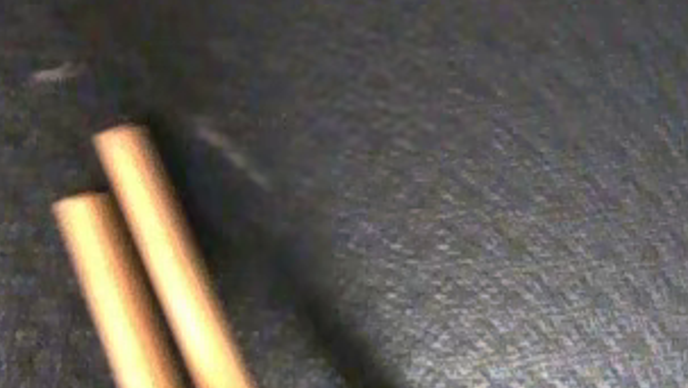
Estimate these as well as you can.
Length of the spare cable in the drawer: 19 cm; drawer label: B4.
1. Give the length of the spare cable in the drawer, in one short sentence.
The spare cable in the drawer is 19 cm long.
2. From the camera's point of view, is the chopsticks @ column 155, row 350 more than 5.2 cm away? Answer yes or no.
Yes
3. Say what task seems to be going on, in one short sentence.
No clear task can be made out, as only two tan rods over a dark surface are in view.
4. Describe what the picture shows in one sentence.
Two slim tan rods, side by side, reach in from the lower left over a dark textured surface with a few pale marks and a bright sheen at the lower right.
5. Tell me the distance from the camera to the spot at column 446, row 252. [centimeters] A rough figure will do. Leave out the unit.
10
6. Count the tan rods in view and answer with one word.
Two
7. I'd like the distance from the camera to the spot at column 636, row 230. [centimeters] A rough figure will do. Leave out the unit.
10
